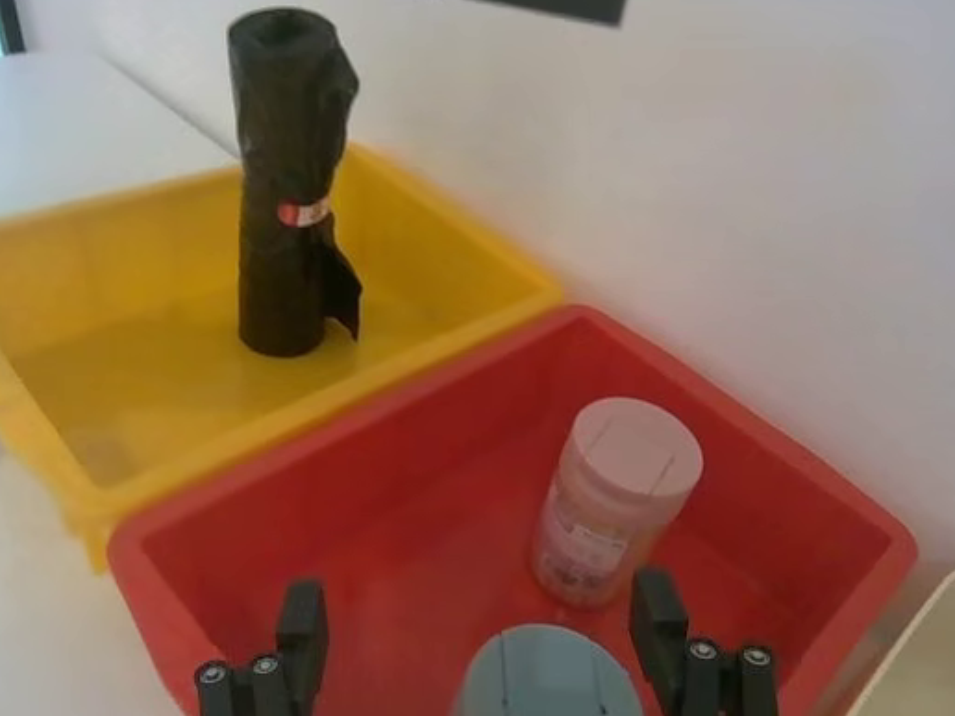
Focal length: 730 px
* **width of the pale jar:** 1.8 inches
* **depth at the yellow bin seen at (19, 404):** 9.7 inches
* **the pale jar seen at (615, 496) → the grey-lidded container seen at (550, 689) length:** 3.4 inches
